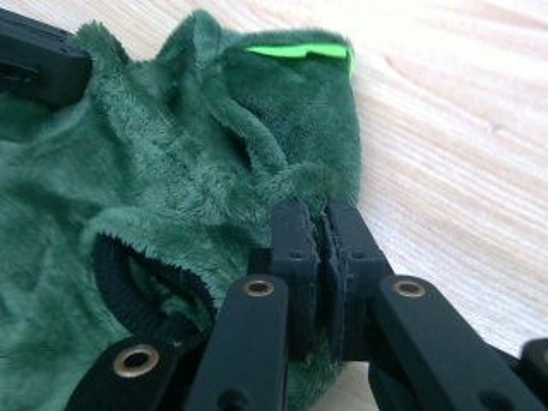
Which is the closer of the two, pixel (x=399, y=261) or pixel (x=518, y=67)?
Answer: pixel (x=399, y=261)
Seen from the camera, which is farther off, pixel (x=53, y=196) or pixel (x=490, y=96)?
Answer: pixel (x=490, y=96)
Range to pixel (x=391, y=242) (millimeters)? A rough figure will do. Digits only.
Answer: 129
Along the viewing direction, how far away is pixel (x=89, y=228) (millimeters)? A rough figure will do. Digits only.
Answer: 95
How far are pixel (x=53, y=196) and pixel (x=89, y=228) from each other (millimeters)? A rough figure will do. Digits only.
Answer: 24
